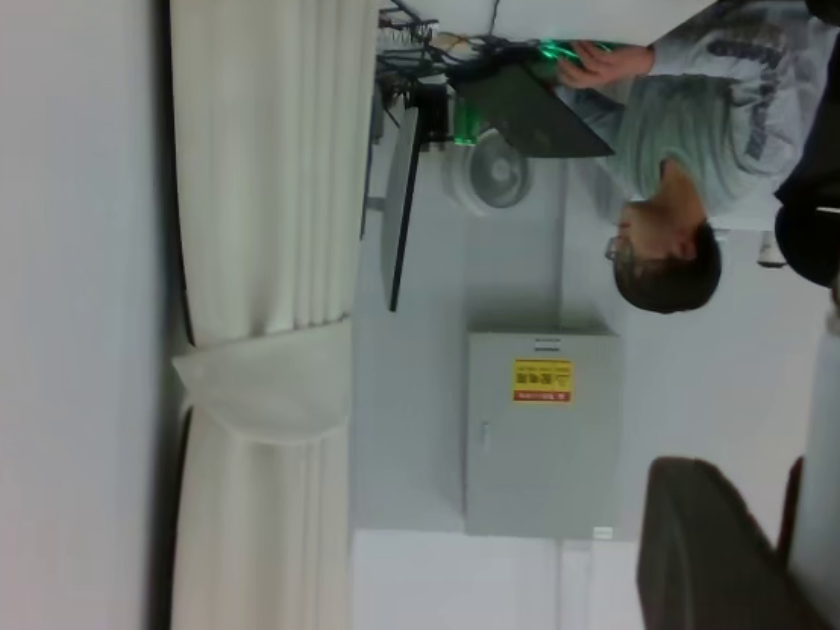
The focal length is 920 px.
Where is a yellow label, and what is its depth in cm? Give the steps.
Location: (540, 380)
Edge pixels: (513, 382), (572, 382)
Span in pixels = 572 − 513 = 59 px
True span ≈ 22.9 cm
Distance = focal length × true span / span in pixels = 920 × 22.9 / 59 = 357.1 cm
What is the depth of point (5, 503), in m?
0.574
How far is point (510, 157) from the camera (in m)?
3.283
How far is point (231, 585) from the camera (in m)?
0.875
